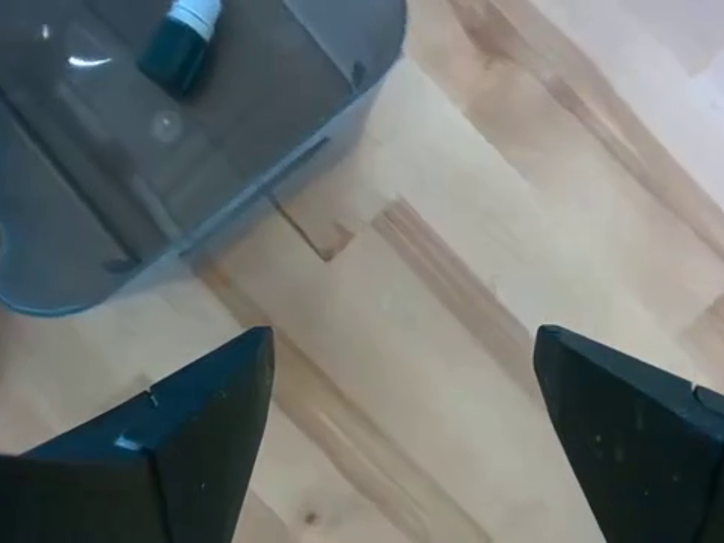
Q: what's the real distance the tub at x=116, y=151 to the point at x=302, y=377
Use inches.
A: 5.0 in.
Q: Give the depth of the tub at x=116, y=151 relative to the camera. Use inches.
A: 8.3 in.
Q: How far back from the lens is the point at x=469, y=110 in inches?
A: 8.4 in.
